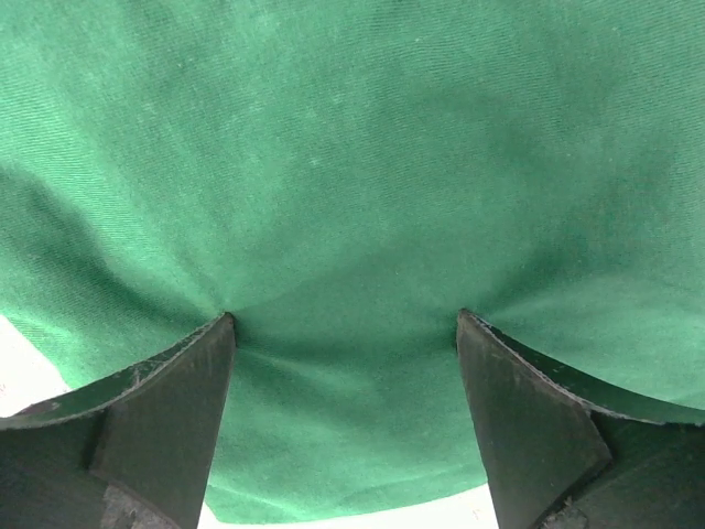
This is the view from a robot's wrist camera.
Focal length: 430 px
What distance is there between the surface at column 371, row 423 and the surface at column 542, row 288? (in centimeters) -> 8.3 centimeters
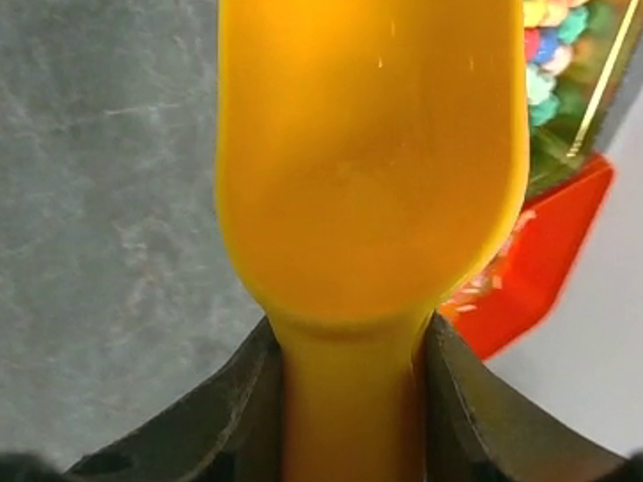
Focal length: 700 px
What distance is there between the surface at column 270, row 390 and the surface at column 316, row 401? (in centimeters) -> 1.2 centimeters
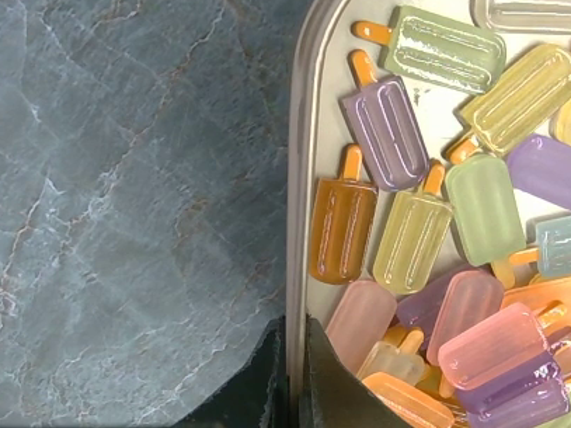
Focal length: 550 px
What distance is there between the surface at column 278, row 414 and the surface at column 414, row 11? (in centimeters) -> 10.1 centimeters
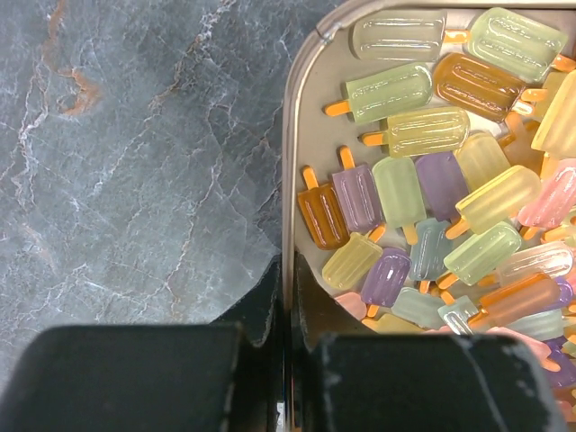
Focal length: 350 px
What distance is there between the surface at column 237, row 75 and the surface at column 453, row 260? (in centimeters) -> 11.3 centimeters
